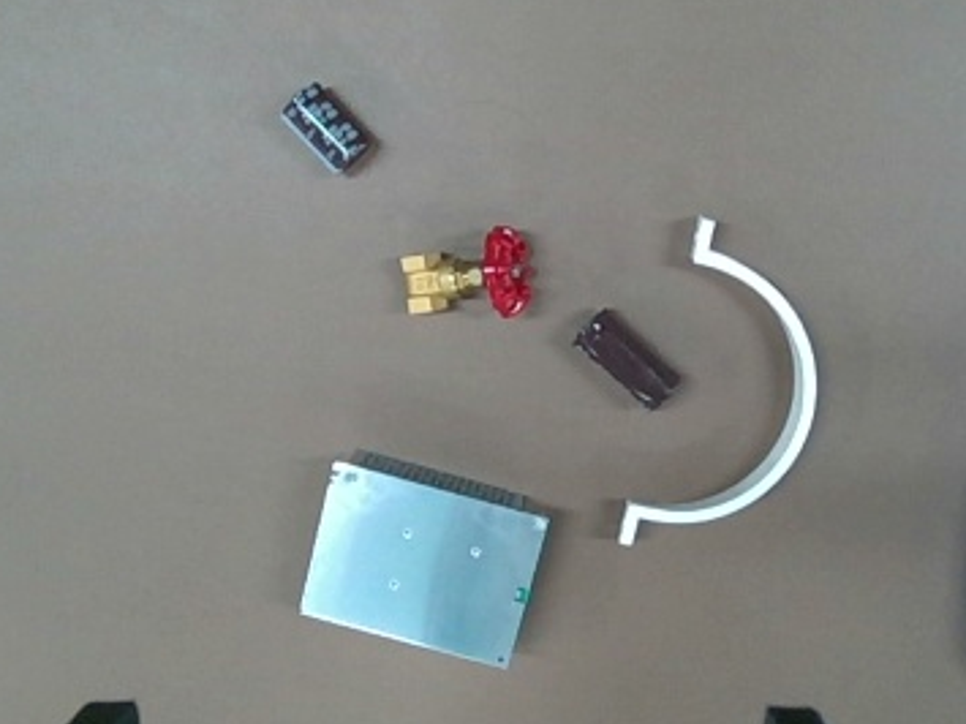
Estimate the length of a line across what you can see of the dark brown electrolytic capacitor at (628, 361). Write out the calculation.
True span ≈ 6.4 cm
Endpoints: (589, 322), (666, 399)
Span in the image = √((666 − 589)² + (399 − 322)²) = 109 px
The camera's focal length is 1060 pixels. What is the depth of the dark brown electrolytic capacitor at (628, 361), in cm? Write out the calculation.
Distance = focal length × true span ÷ span in the image = 1060 × 6.4 ÷ 109 = 62.2 cm
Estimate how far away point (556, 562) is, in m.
0.657
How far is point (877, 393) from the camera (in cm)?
63.0
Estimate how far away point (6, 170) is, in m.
0.635
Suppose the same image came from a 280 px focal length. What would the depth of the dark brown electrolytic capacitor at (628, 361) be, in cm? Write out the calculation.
Distance = focal length × true span ÷ span in the image = 280 × 6.4 ÷ 109 = 16.4 cm
